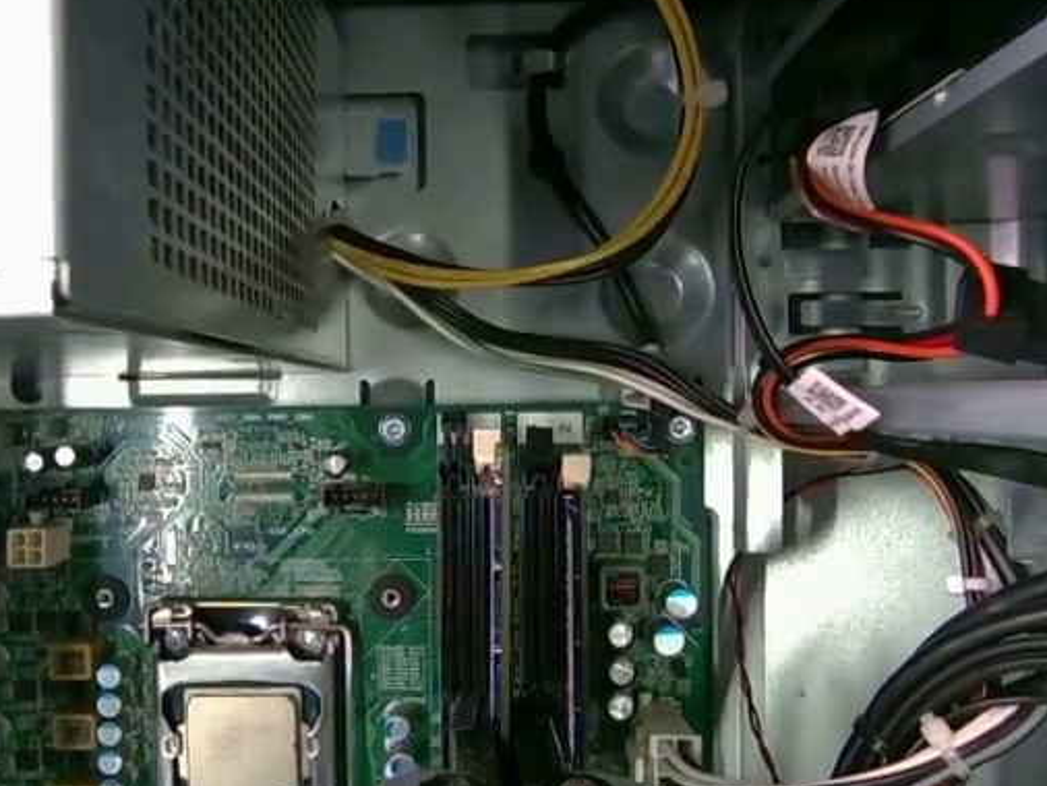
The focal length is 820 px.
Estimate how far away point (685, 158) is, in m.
0.164
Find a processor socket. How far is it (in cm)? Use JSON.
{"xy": [249, 741], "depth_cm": 20.6}
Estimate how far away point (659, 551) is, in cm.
20.8
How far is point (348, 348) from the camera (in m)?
0.219
